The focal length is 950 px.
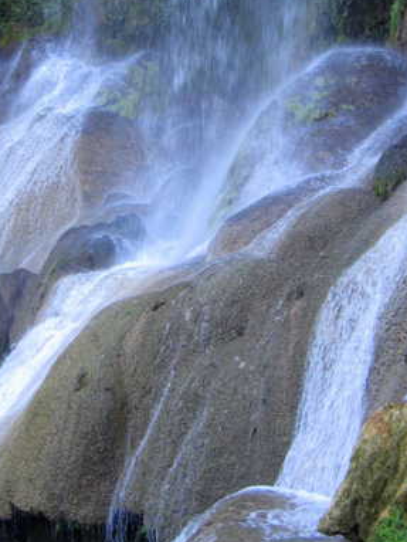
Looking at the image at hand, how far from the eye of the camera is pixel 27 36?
60.4 ft

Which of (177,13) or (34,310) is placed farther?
(177,13)

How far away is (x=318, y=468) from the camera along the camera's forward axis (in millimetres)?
6704

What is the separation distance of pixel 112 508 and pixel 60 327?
2.73 metres

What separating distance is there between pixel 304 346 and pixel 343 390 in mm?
547

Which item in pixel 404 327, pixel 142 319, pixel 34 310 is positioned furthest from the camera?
pixel 34 310

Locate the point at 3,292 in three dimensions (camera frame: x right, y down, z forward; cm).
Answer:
(-238, 25, 1133)

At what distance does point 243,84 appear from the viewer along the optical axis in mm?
15051

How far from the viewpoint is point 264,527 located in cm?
603

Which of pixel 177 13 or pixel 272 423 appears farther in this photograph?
pixel 177 13

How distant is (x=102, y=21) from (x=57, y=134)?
3.75m

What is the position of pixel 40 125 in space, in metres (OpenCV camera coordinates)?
(-2.61, -2.32, 14.95)

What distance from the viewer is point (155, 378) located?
314 inches

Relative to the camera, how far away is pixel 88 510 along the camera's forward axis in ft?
25.5

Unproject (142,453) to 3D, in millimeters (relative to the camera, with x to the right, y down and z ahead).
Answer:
(-485, 1417, 7733)

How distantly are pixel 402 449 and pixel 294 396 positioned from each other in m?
1.89

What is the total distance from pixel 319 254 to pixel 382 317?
50.3 inches

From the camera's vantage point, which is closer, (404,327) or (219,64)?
(404,327)

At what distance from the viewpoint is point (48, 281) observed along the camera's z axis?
35.9 feet

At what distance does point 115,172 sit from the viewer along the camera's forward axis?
45.5ft

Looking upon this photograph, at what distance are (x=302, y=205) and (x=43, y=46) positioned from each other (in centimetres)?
1027

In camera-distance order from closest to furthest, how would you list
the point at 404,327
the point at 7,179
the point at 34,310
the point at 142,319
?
the point at 404,327 → the point at 142,319 → the point at 34,310 → the point at 7,179

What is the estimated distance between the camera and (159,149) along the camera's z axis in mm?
14507
